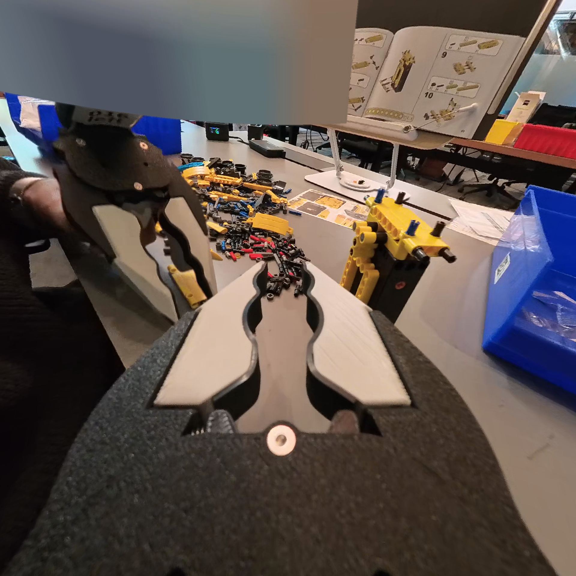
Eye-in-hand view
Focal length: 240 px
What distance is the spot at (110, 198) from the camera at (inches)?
7.4 in
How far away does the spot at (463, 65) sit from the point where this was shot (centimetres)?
36.0 cm
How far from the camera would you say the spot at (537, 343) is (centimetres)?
19.0 cm
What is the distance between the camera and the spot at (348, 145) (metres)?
2.220 m
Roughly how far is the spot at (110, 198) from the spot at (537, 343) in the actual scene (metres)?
0.352 m
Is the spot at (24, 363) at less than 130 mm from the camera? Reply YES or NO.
NO
